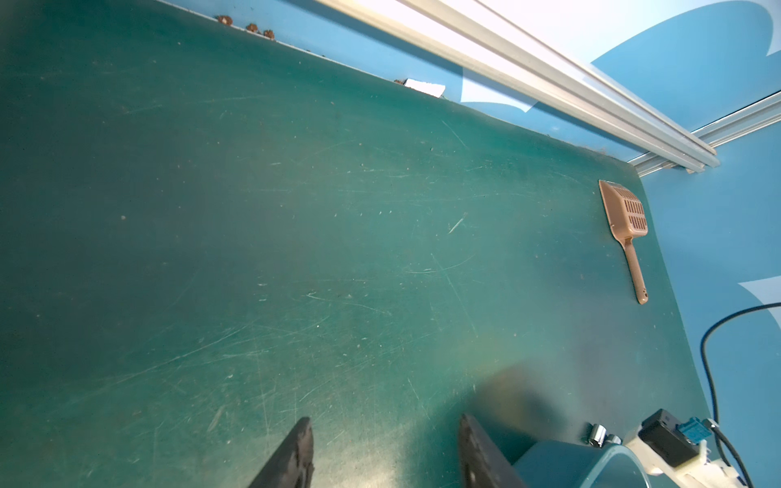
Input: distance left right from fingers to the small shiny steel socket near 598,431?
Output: right 9.0 inches
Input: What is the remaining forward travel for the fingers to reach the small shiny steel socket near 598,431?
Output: 4.7 inches
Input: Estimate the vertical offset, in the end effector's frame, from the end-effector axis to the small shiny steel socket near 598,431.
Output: down 8.1 inches
